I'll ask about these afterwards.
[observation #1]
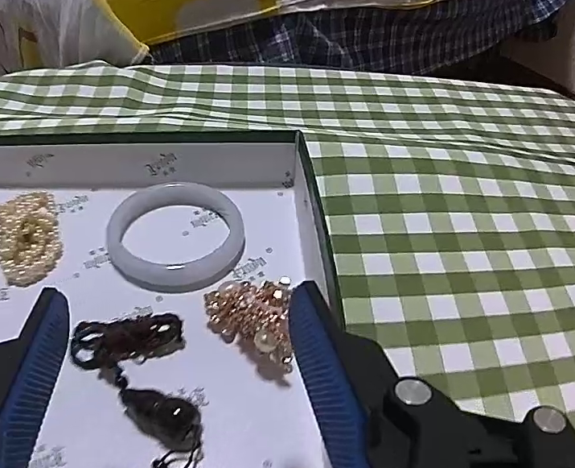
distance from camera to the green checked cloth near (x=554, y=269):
250 millimetres
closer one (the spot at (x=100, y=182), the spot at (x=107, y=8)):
the spot at (x=100, y=182)
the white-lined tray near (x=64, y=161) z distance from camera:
258 millimetres
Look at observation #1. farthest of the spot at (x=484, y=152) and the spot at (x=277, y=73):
the spot at (x=277, y=73)
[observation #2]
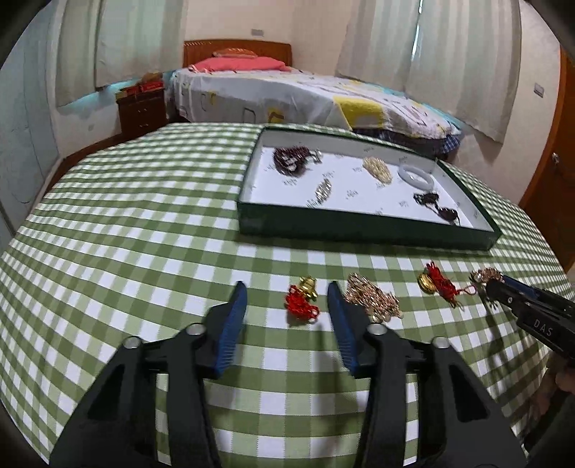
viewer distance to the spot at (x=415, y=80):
1245 millimetres
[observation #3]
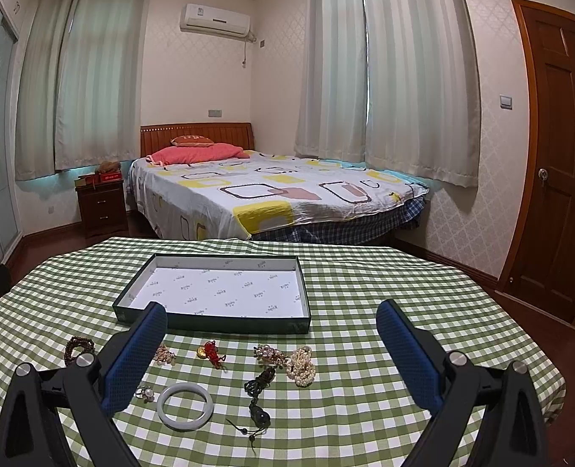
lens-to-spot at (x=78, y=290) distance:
421 millimetres
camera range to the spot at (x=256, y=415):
235 millimetres
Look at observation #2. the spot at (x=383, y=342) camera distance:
65 millimetres
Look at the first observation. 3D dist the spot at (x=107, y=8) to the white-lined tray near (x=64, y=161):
230 millimetres
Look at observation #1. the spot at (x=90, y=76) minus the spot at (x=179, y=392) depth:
201 millimetres
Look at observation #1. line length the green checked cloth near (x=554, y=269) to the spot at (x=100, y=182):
265 millimetres
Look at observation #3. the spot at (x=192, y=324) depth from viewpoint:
368 millimetres
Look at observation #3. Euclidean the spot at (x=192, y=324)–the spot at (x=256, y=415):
185 millimetres
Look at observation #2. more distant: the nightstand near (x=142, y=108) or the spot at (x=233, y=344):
the nightstand near (x=142, y=108)
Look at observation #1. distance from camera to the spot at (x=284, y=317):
202 millimetres
